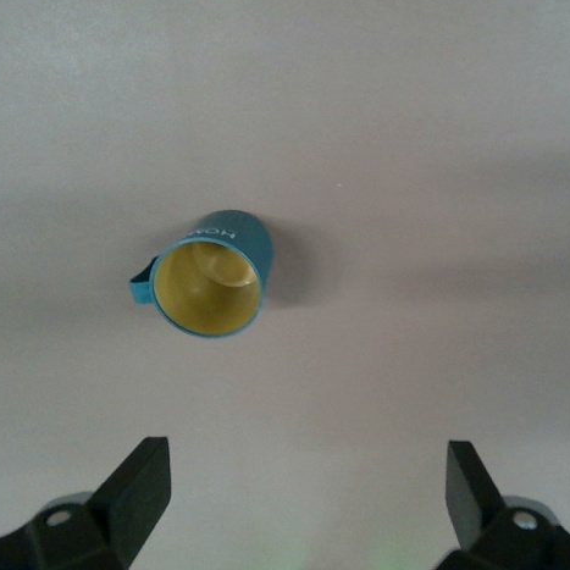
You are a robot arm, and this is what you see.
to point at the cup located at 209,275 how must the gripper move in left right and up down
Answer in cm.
That's 11.3 cm left and 3.0 cm up.
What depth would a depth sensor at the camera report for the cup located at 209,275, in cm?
The depth is 44.4 cm.
